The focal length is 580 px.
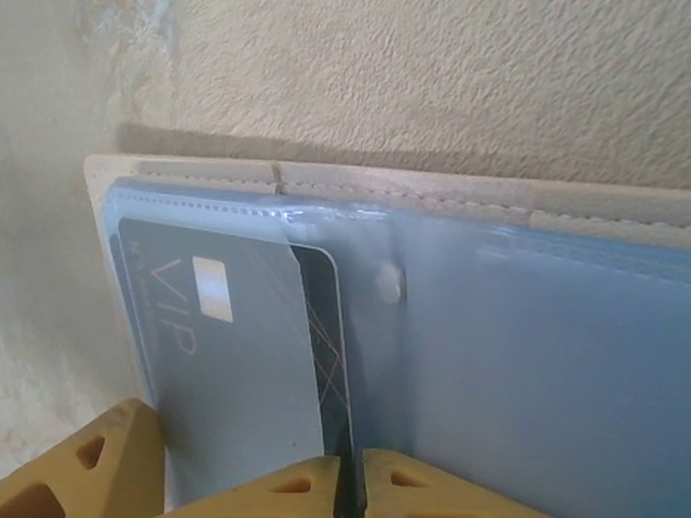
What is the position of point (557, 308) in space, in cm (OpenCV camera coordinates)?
(2.4, 0.6, 6.4)

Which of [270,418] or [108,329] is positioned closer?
[270,418]

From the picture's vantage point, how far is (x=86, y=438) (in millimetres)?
111

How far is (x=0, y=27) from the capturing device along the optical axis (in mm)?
165

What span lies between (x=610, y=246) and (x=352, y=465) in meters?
0.051

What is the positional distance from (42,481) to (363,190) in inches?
3.10

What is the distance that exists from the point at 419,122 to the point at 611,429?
0.044 meters

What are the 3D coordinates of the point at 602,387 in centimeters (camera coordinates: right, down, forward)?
(2.8, 1.4, 6.3)

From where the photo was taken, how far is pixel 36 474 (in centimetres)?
10.5

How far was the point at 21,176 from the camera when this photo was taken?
0.184 metres

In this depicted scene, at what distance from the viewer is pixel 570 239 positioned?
2.49 inches

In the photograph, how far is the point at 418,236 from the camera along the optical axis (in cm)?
7.4

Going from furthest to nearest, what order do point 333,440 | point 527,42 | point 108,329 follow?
1. point 108,329
2. point 333,440
3. point 527,42

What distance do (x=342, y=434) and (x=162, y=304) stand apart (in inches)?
1.72

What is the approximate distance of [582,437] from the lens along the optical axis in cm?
6.6

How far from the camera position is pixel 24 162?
0.589ft

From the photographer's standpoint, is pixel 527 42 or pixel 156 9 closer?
pixel 527 42

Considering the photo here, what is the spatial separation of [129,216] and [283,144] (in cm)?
3.5

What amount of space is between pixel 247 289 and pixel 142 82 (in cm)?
5.6

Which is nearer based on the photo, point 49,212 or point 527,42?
point 527,42

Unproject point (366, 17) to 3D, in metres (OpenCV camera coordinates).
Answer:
(0.003, -0.032, 0.078)

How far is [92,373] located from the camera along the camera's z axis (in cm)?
18.6

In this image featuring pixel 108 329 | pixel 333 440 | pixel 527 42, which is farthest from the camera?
pixel 108 329
